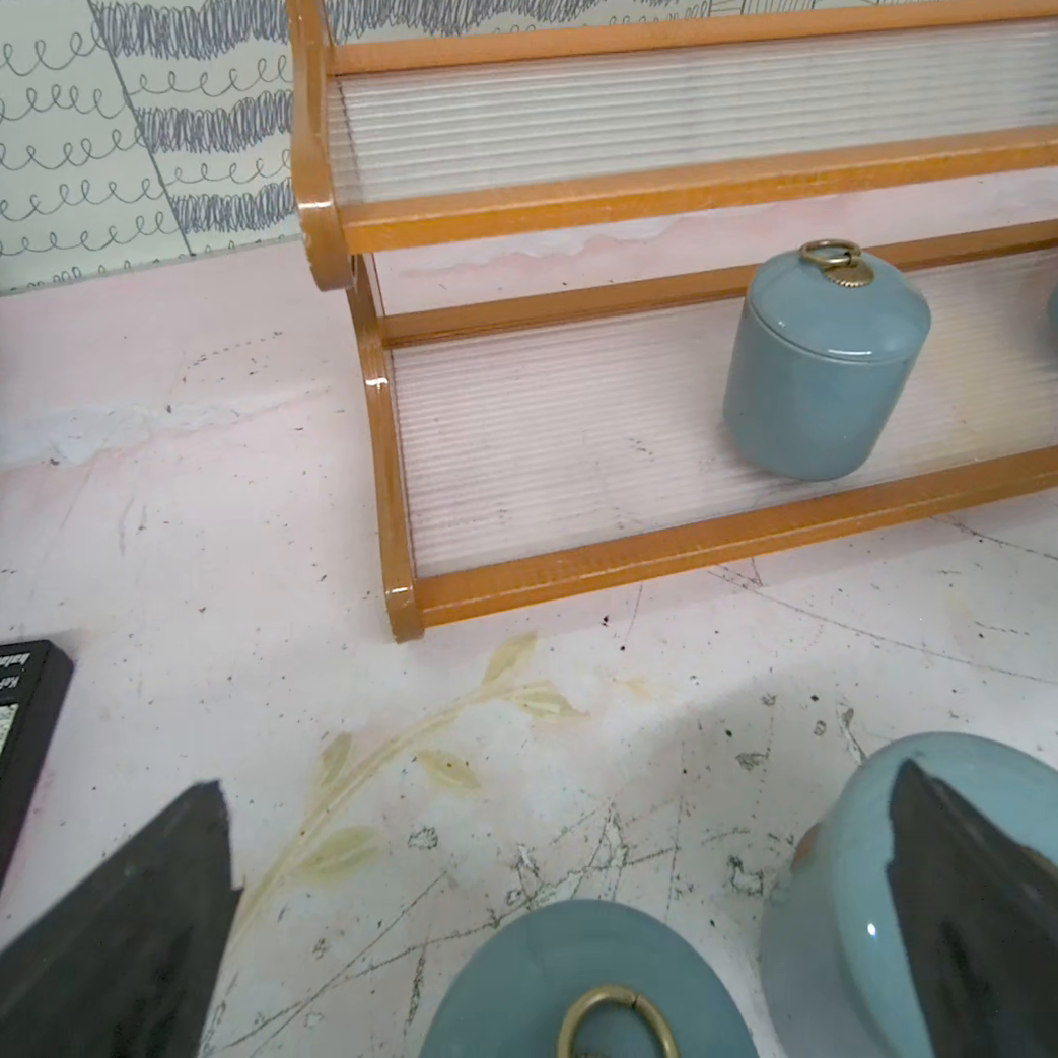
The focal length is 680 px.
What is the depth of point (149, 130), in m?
0.438
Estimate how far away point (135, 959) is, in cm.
7.5
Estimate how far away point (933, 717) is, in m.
0.270
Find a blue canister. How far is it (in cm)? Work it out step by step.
Location: (832, 336)
Edges: (739, 323), (897, 398)
Span in the image = √((897 − 739)² + (398 − 323)²) = 175 px
Real span ≈ 7.1 cm
Distance from the camera = focal length × real span ÷ span in the image = 680 × 7.1 ÷ 175 = 27.6 cm
